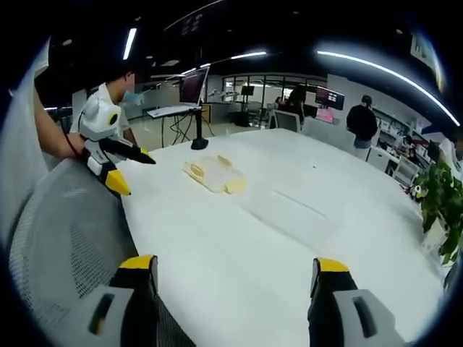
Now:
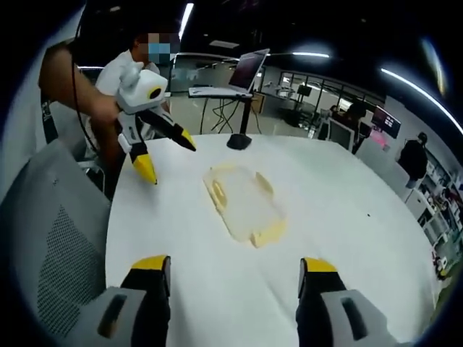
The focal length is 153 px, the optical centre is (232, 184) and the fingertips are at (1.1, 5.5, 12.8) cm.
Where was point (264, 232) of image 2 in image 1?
[232, 183]
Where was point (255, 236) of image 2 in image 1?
[228, 187]
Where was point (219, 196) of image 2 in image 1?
[197, 172]
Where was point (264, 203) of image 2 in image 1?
[228, 172]
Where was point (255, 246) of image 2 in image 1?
[228, 193]
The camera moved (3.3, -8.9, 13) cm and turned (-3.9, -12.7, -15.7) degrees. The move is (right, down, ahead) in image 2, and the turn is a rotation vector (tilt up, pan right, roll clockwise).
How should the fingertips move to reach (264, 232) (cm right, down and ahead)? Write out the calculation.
In image 1: (232, 183)
Lens distortion: small
Corrected for the turn = (232, 183) rotated by (3.9, 12.7, 15.7) degrees = (268, 177)
Shift in y = 177 - 232 = -55 px
Pixels from centre = 177 - 184 = -7 px
Depth = (focal length * move down - pixels from centre * move ahead) / shift = (153 * (-8.9) - (-7) * 13) / (-55) = (-1361.7 - (-91)) / (-55) = -1270.7 / (-55) = 23.1 cm
Right of the camera ~ 5.1 cm
Down from the camera ~ 7.6 cm
Offset = (right, down, depth) - fingertips = (5.1, 7.6, 23.1) - (1.1, 5.5, 12.8) = (4.0, 2.1, 10.3) cm
Between the fingers? no
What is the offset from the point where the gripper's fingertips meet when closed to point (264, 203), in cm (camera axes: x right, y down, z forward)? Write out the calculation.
In image 1: (228, 172)
Lens distortion: small
Corrected for the turn = (228, 172) rotated by (3.9, 12.7, 15.7) degrees = (267, 165)
Shift in y = 165 - 203 = -38 px
Pixels from centre = 165 - 184 = -19 px
Depth = (focal length * move down - pixels from centre * move ahead) / shift = (153 * (-8.9) - (-19) * 13) / (-38) = (-1361.7 - (-247)) / (-38) = -1114.7 / (-38) = 29.3 cm
Right of the camera = (x - centre x) * depth / focal length = (264 - 232) * 29.3 / 153 = 6.1 cm
Down from the camera = (y - centre y) * depth / focal length = (203 - 184) * 29.3 / 153 = 3.6 cm
Offset = (right, down, depth) - fingertips = (6.1, 3.6, 29.3) - (1.1, 5.5, 12.8) = (5.0, -1.9, 16.5) cm
Between the fingers? no
